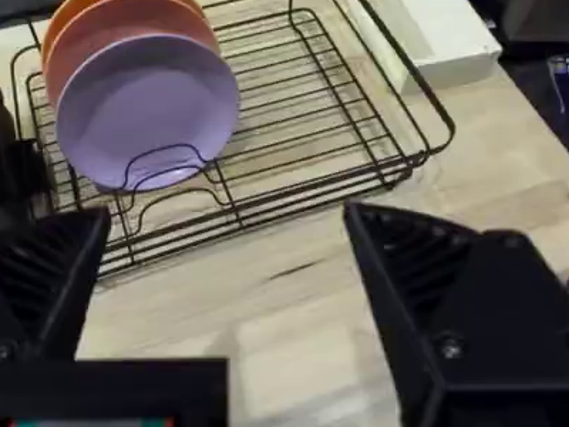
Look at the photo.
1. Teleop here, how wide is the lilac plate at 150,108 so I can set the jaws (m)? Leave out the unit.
0.174
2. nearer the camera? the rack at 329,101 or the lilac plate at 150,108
lilac plate
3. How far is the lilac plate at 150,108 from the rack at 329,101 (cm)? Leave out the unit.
22.5
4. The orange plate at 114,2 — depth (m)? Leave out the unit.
0.459
